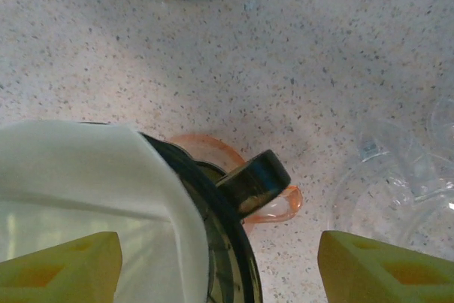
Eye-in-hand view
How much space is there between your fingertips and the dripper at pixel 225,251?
0.7 cm.
